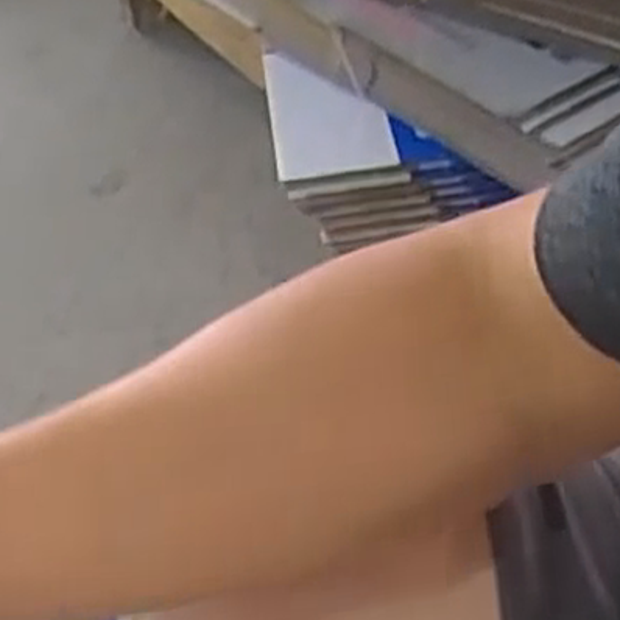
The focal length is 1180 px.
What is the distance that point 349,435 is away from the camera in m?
0.39

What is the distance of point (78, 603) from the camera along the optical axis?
38.1 centimetres

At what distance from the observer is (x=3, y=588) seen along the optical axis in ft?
1.21

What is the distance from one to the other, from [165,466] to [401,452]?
78 millimetres

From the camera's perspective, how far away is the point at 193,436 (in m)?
0.38

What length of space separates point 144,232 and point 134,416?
96.1 centimetres

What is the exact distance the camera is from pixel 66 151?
137.9cm

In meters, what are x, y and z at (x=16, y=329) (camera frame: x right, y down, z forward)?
(-0.313, 0.020, 1.263)

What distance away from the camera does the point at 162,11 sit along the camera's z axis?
4.752ft

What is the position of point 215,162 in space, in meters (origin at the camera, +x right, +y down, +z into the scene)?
(-0.108, -0.168, 1.337)

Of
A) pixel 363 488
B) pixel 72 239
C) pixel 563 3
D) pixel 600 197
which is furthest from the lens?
pixel 72 239

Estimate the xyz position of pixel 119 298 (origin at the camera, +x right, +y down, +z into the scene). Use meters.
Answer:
(-0.210, -0.013, 1.300)

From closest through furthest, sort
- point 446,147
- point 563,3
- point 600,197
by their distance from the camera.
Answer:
point 600,197, point 563,3, point 446,147

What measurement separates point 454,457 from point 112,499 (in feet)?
0.38

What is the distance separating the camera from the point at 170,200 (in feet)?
4.37

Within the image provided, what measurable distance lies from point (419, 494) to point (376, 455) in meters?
0.02

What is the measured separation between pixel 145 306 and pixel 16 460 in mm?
947

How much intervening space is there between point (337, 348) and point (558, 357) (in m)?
0.07

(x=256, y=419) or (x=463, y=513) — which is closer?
(x=256, y=419)

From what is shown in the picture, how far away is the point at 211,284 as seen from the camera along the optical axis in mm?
1330

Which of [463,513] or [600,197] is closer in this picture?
[600,197]

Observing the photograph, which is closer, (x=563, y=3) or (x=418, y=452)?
(x=418, y=452)

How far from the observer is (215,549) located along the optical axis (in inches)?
15.28
